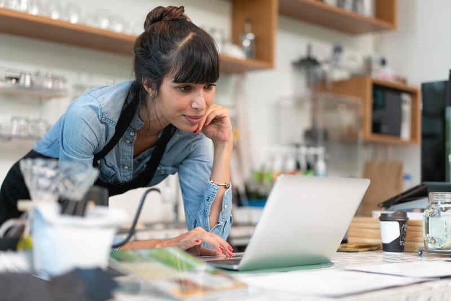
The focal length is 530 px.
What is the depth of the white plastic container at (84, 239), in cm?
71.5
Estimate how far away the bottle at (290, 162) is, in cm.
332.8
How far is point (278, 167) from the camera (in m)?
3.320
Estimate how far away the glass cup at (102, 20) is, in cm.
256.2
